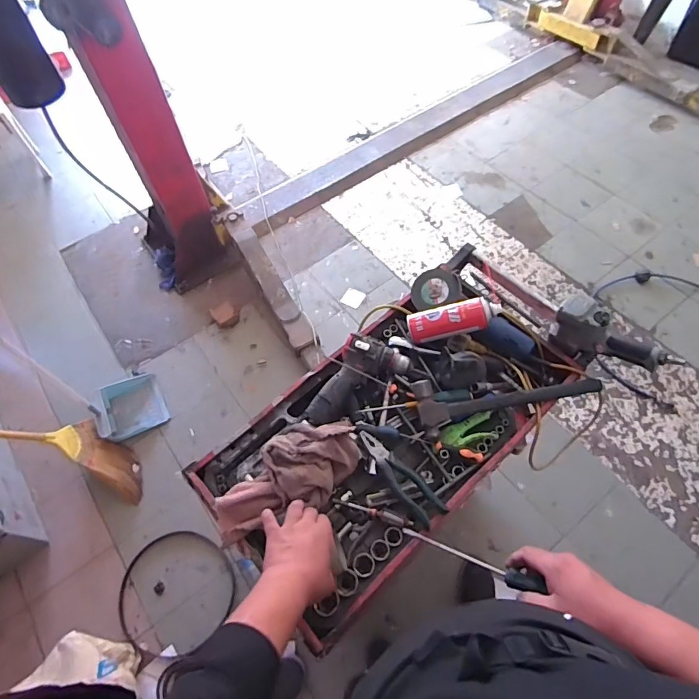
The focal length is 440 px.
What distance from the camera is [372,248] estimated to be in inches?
84.01

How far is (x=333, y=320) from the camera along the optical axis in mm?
1934

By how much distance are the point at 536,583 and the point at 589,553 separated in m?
1.109

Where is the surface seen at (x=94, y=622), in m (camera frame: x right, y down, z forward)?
(-0.841, 0.900, 1.453)

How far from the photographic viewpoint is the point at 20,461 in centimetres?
159.1

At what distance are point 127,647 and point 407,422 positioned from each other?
115.4 cm

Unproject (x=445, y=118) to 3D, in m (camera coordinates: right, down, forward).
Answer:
(0.521, -1.251, 2.385)

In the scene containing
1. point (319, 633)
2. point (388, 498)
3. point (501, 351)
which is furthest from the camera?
point (501, 351)

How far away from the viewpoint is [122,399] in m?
1.717

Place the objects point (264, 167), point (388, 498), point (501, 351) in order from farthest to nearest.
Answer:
point (264, 167)
point (501, 351)
point (388, 498)

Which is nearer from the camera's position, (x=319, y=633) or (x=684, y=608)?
(x=319, y=633)

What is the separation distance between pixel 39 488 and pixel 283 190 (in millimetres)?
1726

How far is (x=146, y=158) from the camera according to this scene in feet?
5.309

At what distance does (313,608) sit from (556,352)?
26.25 inches

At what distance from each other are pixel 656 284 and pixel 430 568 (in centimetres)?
160.3

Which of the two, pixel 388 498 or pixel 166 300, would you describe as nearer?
pixel 388 498

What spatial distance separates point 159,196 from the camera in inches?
69.19

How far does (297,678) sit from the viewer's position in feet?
4.164

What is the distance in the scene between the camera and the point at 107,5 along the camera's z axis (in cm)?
124.3

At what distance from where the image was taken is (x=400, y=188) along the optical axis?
237.1 cm

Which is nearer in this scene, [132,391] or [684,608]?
[684,608]

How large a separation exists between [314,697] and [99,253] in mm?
2060

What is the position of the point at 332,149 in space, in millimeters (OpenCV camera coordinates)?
(-96, -1124, 2474)
